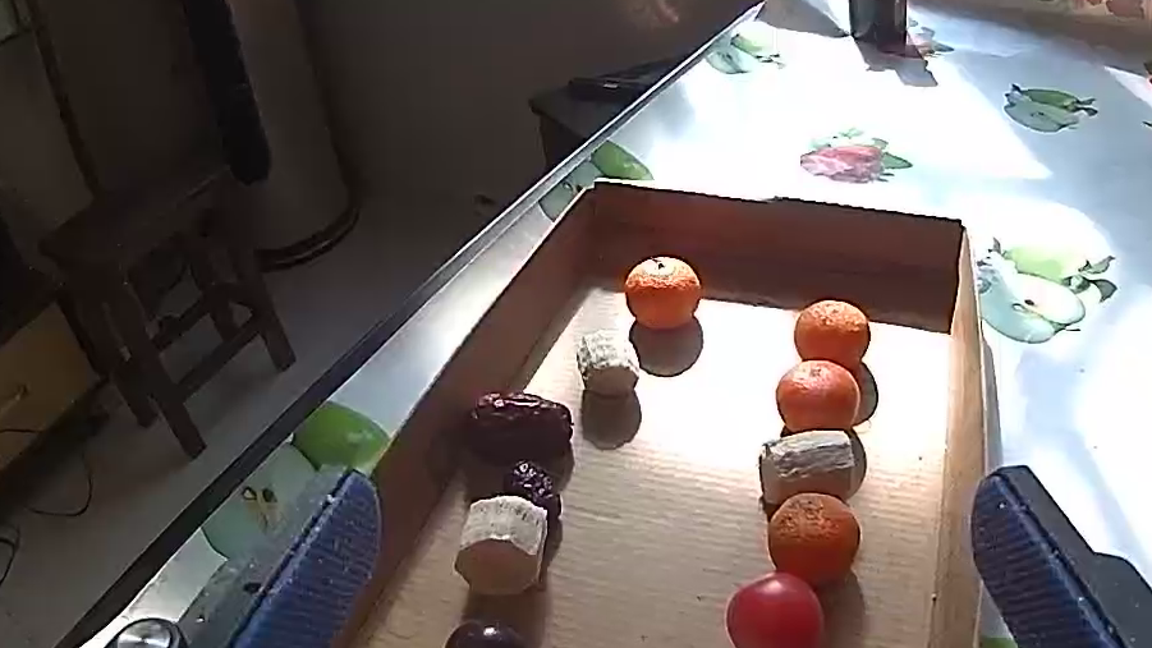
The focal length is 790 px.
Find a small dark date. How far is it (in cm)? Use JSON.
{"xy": [505, 426], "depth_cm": 29.9}
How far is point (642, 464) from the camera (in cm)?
30.3
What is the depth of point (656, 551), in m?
0.268
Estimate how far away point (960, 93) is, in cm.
60.0
